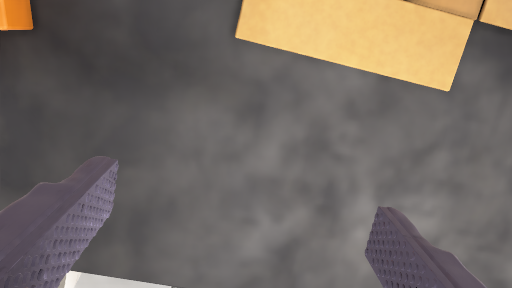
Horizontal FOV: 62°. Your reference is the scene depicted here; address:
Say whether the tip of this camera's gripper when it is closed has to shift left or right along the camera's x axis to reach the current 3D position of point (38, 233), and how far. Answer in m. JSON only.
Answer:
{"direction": "left", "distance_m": 0.051}

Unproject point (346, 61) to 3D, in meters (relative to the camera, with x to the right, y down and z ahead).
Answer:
(0.061, -0.056, 0.291)

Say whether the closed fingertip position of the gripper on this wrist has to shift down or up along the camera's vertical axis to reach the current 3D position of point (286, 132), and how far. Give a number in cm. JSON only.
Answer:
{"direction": "up", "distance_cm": 3.6}

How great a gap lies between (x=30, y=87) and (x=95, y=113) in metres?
0.046

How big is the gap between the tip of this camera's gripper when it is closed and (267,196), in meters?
0.137

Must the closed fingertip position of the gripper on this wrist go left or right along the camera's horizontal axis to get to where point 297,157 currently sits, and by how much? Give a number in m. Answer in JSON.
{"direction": "right", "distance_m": 0.034}

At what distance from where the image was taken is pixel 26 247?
10.2 centimetres

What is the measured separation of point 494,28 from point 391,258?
213mm

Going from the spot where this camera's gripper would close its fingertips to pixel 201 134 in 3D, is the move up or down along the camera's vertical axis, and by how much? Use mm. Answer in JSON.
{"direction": "up", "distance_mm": 34}

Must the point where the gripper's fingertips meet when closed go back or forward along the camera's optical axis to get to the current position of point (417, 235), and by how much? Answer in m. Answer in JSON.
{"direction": "back", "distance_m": 0.025}

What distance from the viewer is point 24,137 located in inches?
11.88

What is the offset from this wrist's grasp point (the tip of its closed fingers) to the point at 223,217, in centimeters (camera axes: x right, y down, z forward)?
(-2.0, 2.7, 13.8)

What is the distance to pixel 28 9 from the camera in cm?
27.7

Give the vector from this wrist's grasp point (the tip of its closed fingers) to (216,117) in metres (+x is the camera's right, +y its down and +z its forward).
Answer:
(-0.024, -0.046, 0.120)

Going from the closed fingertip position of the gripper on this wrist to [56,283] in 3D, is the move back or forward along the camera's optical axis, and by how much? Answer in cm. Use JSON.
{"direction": "back", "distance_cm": 5.9}

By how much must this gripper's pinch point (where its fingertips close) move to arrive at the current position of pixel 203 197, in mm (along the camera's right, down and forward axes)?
(-35, 12, 134)

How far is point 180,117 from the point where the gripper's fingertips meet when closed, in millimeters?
137

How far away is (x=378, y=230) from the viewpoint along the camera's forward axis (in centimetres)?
18.0

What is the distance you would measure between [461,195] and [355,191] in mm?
81

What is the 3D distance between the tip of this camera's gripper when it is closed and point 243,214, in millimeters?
141
